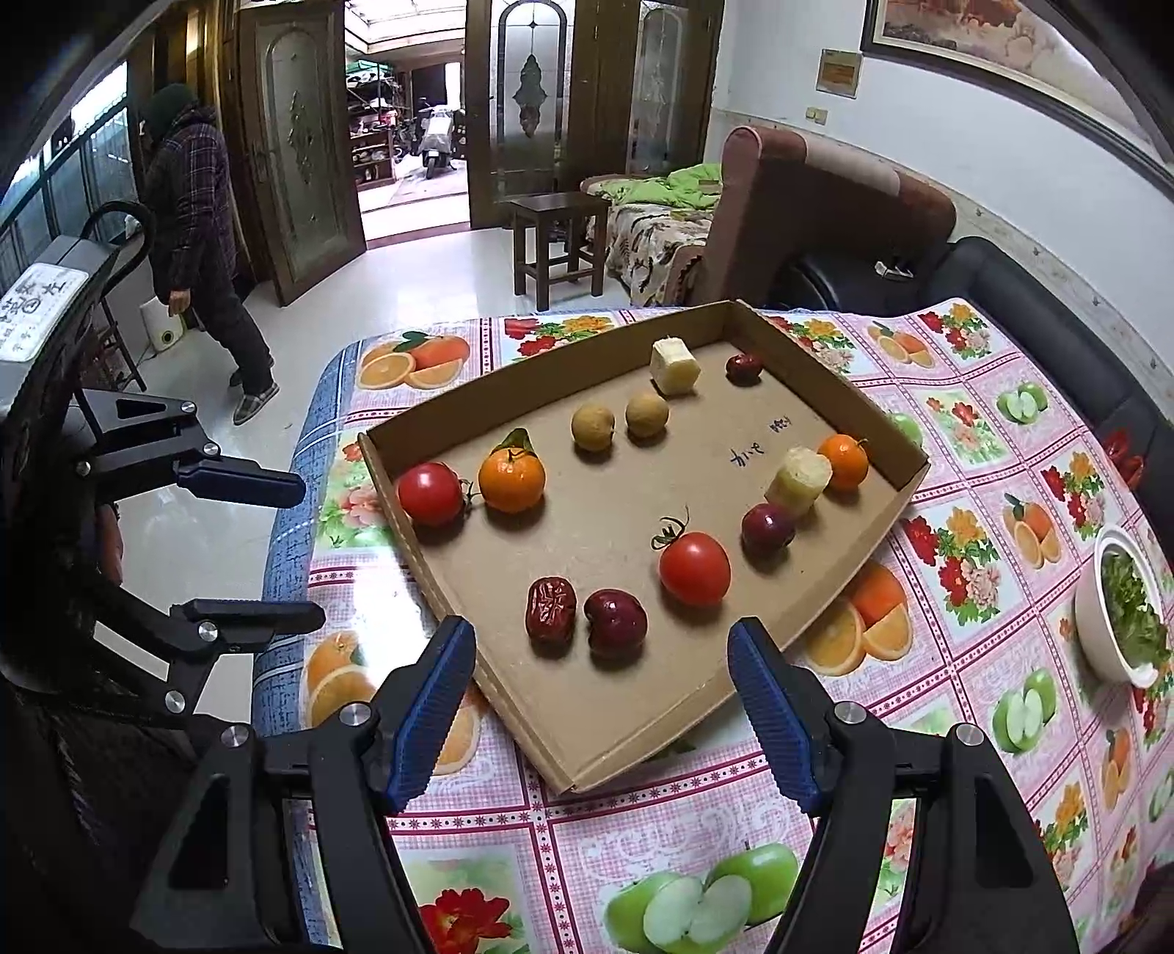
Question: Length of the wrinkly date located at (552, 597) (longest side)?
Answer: Around 3.0 cm, longest side.

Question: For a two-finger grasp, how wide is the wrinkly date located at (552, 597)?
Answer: I'd estimate 2.1 cm.

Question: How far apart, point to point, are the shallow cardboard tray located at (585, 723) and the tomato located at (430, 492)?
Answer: That's roughly 13.1 cm.

